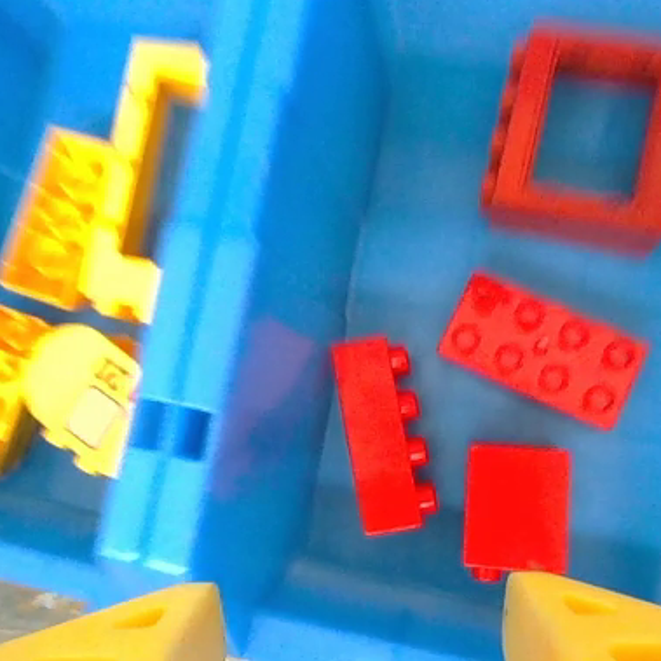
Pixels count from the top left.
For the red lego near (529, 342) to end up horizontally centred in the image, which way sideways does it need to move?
Left.

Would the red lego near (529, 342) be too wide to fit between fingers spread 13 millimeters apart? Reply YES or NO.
YES.

